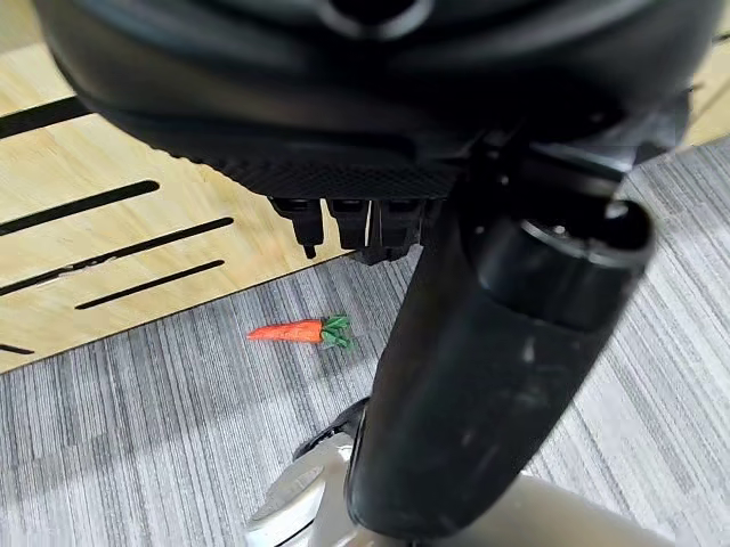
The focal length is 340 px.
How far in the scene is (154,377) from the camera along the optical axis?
2.229ft

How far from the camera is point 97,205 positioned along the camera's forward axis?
32.2cm

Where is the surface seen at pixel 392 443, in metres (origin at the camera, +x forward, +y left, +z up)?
(0.077, -0.003, -0.035)

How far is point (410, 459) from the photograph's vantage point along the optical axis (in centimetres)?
7.6

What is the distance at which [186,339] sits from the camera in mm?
699

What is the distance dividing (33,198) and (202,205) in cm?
13.4

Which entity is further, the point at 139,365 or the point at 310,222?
the point at 139,365

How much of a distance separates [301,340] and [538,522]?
62.1 centimetres

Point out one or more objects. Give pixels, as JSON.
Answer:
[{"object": "small carrot", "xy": [299, 332]}, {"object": "wooden stand", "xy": [114, 228]}]

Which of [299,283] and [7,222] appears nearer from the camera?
[7,222]

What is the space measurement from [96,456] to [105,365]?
0.167 metres

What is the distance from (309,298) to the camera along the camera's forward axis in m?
0.726

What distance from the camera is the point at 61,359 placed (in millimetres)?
680

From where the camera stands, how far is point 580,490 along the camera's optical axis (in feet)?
2.022

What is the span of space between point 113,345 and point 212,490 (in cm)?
34.6

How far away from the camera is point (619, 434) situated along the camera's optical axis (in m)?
0.650

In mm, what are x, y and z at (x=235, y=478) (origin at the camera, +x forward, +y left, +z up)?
(635, 267, -350)

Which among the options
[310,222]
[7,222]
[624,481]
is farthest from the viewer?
[624,481]
